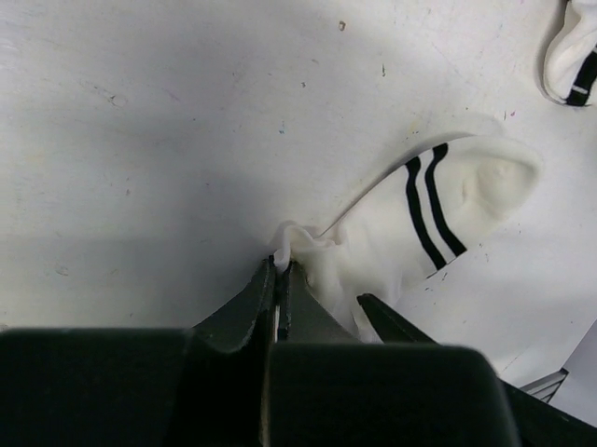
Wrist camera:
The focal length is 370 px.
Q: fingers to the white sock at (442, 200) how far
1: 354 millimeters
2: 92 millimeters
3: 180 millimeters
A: 2
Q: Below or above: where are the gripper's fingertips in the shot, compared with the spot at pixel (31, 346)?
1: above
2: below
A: 1
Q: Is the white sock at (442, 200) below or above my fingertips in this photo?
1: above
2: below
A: 1
